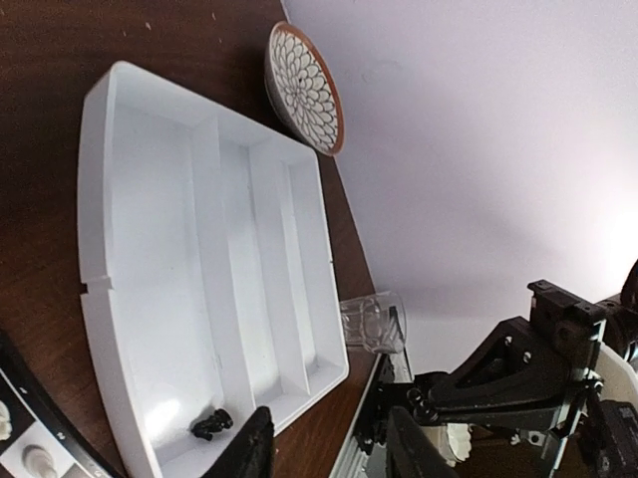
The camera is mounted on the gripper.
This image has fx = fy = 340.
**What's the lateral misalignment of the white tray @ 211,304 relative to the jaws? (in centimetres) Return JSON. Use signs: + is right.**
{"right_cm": -9.3}

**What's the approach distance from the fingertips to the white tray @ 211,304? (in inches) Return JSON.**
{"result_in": 5.7}

